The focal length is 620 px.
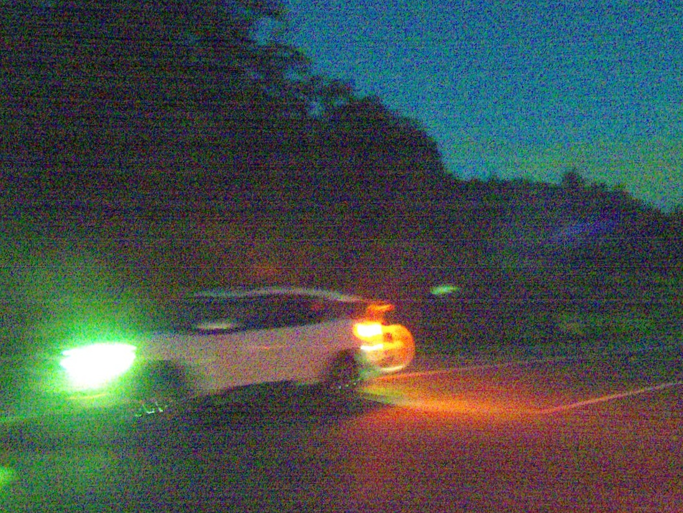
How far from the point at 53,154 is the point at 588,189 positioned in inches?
2232

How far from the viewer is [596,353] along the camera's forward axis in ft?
57.6

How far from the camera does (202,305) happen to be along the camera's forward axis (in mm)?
8399

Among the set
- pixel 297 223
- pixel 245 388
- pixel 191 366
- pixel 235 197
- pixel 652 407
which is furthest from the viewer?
pixel 235 197

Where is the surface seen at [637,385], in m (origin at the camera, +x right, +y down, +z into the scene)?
(5.11, 2.16, 10.82)

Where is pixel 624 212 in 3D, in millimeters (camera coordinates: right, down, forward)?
(31549, -4590, 71147)

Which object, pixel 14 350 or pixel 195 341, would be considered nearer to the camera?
pixel 195 341

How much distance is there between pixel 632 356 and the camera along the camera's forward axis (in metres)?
16.5

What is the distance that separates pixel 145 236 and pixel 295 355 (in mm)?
13136

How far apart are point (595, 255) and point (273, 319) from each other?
130 ft

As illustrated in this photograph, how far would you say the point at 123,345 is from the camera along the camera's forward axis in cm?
698

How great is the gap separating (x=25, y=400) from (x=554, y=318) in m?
22.3

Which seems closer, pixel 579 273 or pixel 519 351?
pixel 519 351

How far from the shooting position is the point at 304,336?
794cm

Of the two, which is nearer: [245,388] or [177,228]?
[245,388]

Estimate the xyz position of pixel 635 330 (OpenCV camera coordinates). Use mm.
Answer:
(13050, 3171, 27904)

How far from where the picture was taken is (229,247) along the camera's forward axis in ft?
69.9

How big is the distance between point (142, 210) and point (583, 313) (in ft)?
63.6

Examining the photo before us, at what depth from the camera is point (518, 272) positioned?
3164 cm

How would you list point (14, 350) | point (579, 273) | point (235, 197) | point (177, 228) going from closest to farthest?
point (14, 350), point (177, 228), point (235, 197), point (579, 273)

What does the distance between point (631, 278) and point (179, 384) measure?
4090 centimetres

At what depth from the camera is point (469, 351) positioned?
17813mm

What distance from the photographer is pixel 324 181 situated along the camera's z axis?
31213 mm
